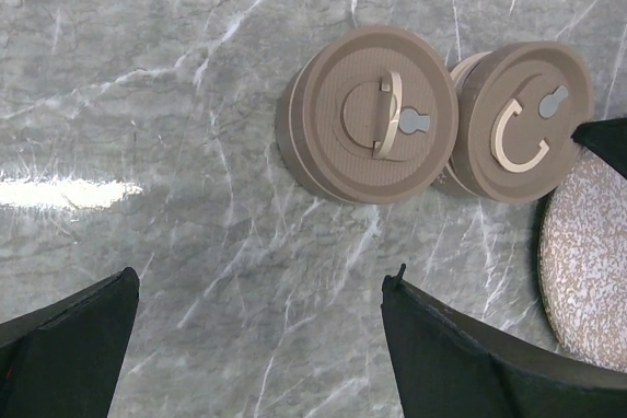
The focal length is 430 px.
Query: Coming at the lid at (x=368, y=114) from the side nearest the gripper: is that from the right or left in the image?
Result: left
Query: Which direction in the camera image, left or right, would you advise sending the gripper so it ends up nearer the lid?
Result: right
